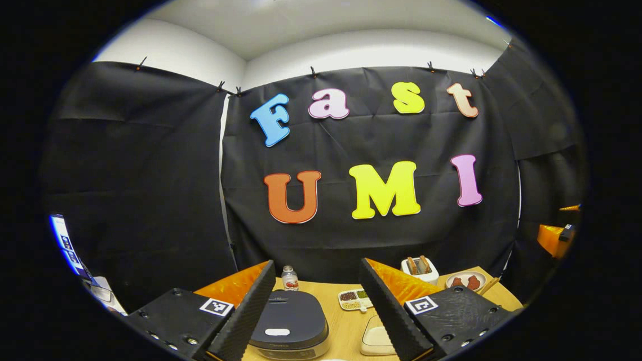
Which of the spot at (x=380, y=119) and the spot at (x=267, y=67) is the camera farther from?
The spot at (x=267, y=67).
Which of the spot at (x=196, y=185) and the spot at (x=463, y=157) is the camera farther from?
The spot at (x=196, y=185).
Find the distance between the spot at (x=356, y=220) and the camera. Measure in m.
Roughly 0.806 m.
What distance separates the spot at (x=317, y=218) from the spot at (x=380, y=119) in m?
Roughly 0.656 m.
